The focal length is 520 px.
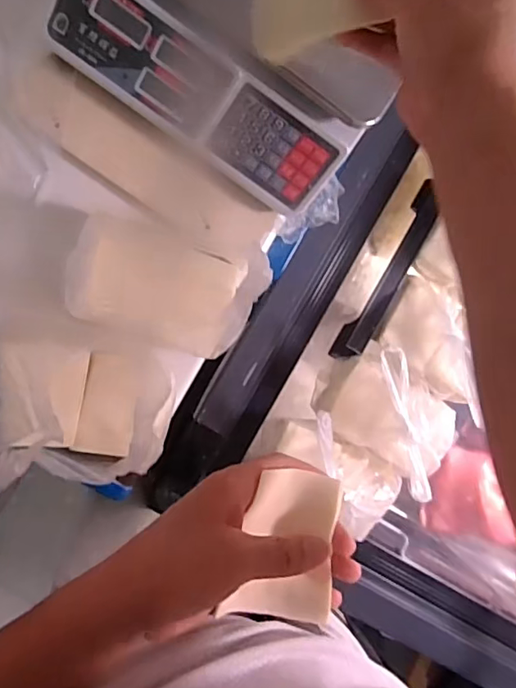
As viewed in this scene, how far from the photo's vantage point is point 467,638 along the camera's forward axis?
27.77 inches

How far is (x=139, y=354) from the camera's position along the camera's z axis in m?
0.526

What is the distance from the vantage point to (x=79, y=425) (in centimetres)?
52.2

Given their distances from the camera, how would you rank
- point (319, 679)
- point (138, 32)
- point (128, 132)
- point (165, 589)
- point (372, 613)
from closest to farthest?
1. point (165, 589)
2. point (319, 679)
3. point (138, 32)
4. point (128, 132)
5. point (372, 613)

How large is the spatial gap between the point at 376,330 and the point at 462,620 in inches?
15.16

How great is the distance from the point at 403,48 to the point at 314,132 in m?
0.216

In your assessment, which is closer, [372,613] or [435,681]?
[372,613]

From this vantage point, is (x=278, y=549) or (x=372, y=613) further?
(x=372, y=613)

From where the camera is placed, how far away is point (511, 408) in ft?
0.970

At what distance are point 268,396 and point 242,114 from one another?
1.130ft

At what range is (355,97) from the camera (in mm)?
473

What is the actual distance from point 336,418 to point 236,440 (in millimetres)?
125

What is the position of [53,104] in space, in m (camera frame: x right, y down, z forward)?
(-0.216, -0.253, 0.499)

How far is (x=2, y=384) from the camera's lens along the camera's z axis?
0.492 metres

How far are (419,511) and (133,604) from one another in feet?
2.645

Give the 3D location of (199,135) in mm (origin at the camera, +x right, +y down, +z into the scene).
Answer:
(-61, -217, 508)

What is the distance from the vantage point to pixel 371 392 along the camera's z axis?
2.103 feet

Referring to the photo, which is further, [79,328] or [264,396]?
[264,396]

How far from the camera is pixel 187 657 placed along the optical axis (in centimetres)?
36.8

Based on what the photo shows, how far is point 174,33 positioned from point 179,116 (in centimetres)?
7.7

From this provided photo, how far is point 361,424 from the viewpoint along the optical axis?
64.5cm

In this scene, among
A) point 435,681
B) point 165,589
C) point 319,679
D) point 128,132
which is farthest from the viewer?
point 435,681

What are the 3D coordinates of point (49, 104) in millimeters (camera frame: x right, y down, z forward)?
(-220, -253, 499)
